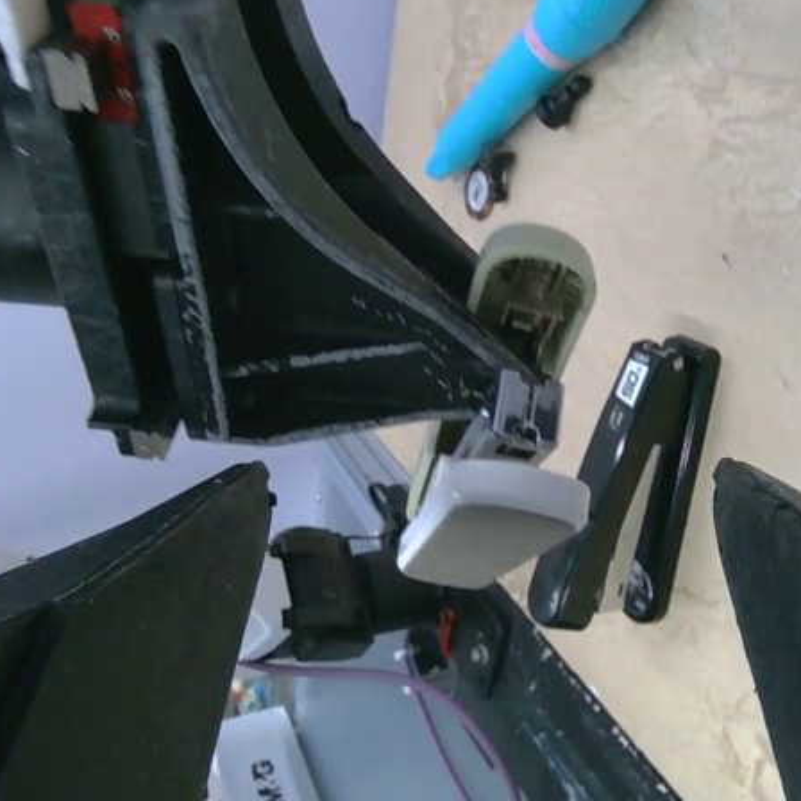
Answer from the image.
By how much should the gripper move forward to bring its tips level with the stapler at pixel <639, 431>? 0.144 m.
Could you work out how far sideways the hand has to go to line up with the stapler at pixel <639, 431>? Right: 0.069 m.
